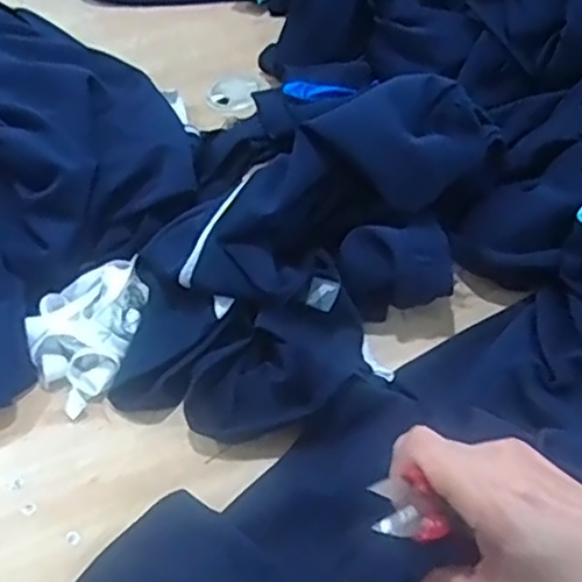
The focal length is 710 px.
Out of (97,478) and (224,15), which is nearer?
(97,478)

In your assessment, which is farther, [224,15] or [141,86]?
[224,15]

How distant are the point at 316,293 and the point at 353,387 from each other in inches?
3.49

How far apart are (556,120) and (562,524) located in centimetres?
41.9

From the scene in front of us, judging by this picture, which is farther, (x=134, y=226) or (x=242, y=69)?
(x=242, y=69)

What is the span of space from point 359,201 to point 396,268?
0.207ft

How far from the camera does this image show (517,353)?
53.3 centimetres

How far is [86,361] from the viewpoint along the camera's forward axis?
1.952 feet

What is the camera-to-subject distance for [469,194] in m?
0.57

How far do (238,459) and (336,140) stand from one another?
254 millimetres

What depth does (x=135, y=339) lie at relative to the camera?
602 millimetres

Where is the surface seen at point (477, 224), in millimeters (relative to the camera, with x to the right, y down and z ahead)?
(153, -55, 576)

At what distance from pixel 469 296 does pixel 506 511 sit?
0.34 metres

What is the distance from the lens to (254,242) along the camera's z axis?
57.4cm

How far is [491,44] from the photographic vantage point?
2.084 ft

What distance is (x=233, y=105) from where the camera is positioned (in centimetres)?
79.8

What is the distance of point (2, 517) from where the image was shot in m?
0.54

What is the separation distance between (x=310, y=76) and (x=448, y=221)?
0.28 m

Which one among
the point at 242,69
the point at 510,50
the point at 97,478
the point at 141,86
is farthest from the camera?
the point at 242,69

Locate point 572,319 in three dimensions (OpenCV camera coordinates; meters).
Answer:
(0.213, 0.022, 0.530)

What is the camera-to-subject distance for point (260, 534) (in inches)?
19.35

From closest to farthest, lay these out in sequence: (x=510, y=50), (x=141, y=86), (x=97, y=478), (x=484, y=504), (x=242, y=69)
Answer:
(x=484, y=504) < (x=97, y=478) < (x=510, y=50) < (x=141, y=86) < (x=242, y=69)

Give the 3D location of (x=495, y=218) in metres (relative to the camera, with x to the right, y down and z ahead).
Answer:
(0.166, -0.059, 0.573)
